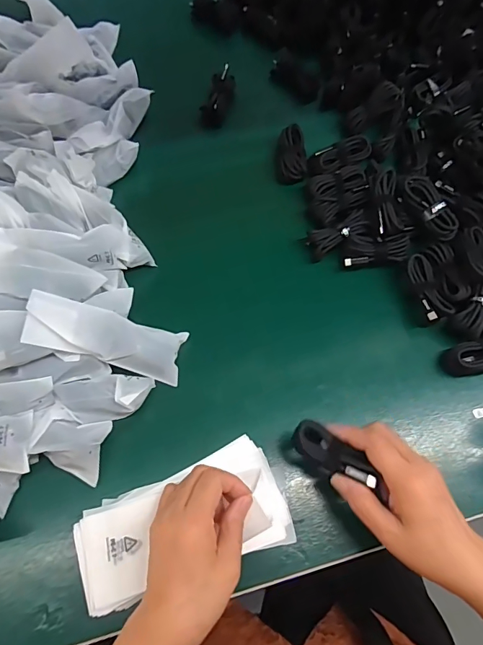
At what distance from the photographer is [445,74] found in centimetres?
56.7

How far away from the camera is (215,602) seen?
286mm

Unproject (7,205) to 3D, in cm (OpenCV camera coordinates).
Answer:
(-24.0, -12.0, 41.6)

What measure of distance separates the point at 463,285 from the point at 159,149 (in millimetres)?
413

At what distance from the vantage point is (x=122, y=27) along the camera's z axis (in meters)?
0.63

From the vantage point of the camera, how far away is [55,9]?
607 mm

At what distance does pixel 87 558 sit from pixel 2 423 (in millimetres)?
133

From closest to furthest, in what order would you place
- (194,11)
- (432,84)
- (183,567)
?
(183,567) → (432,84) → (194,11)

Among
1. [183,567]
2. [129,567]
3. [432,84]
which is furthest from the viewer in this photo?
[432,84]

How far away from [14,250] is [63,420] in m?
0.17

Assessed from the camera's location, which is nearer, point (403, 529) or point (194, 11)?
point (403, 529)

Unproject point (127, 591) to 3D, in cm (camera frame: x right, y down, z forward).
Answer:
(-9.5, 22.3, 33.6)

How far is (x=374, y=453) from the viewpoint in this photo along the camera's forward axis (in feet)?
1.06

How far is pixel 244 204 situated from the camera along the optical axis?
515mm

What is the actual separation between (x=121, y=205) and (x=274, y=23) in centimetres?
37.6

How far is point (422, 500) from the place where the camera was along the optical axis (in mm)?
300

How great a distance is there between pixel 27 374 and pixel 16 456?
0.260 feet

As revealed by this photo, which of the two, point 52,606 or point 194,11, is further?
point 194,11

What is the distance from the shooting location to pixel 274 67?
58.4 centimetres

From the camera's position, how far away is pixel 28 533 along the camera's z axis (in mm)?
368

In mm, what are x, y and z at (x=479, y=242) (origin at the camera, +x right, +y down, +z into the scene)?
(267, -89, 454)

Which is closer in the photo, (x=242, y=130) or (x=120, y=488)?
(x=120, y=488)

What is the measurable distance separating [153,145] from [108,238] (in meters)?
0.19
